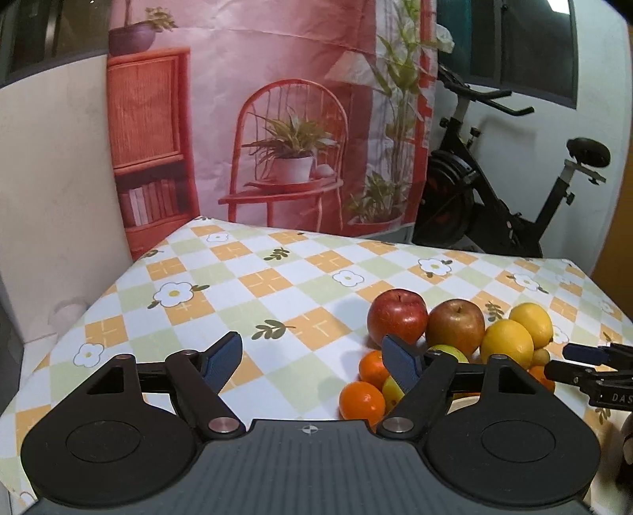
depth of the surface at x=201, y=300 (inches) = 13.9
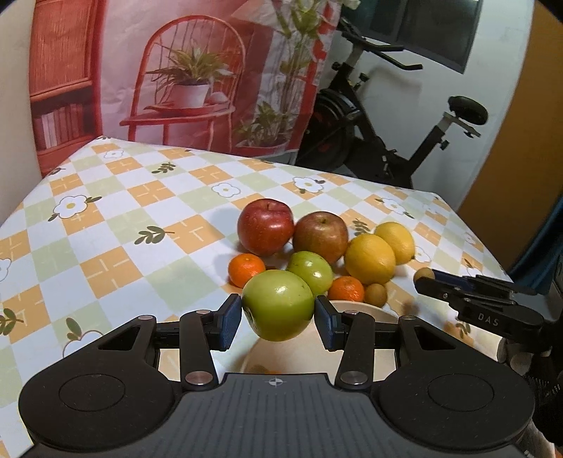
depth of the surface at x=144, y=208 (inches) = 12.6
